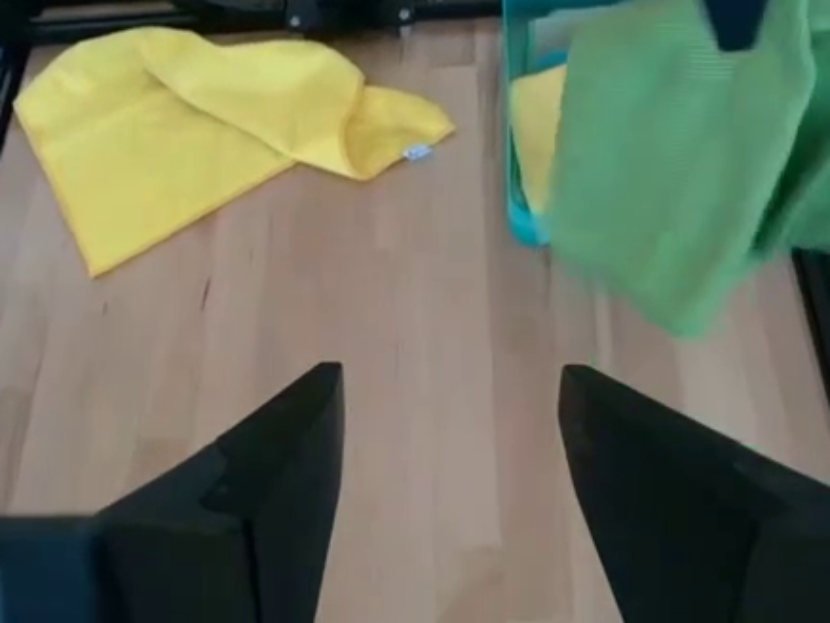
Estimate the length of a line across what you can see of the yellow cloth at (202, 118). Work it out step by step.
True span ≈ 31.2 cm
Edges: (48, 173), (355, 65)
Apparent span = √((355 − 48)² + (173 − 65)²) = 325 px
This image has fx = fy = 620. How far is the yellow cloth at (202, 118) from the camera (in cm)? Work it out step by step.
Distance = focal length × true span ÷ apparent span = 620 × 31.2 ÷ 325 = 59.5 cm
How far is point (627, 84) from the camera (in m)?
0.282
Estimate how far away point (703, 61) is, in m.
0.266
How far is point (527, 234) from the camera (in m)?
0.503
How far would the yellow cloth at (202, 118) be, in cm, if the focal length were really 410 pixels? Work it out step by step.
Distance = focal length × true span ÷ apparent span = 410 × 31.2 ÷ 325 = 39.4 cm
